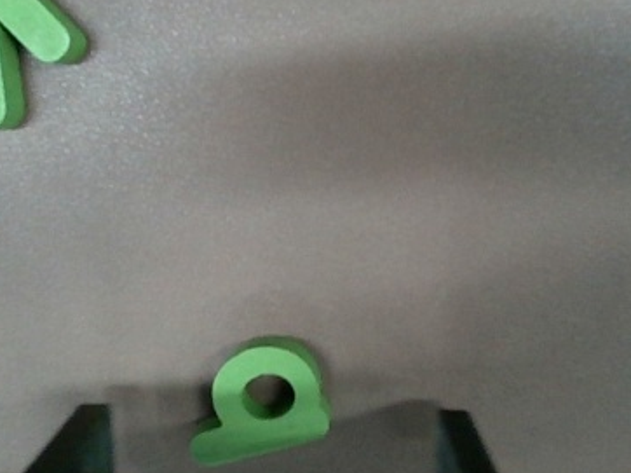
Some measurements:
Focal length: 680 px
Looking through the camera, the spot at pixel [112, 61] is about 5.7 in away.
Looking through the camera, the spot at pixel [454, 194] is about 5.8 in away.
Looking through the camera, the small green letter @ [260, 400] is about 6.3 in away.
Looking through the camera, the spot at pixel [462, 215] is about 5.8 in away.
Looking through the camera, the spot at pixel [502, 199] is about 5.8 in away.
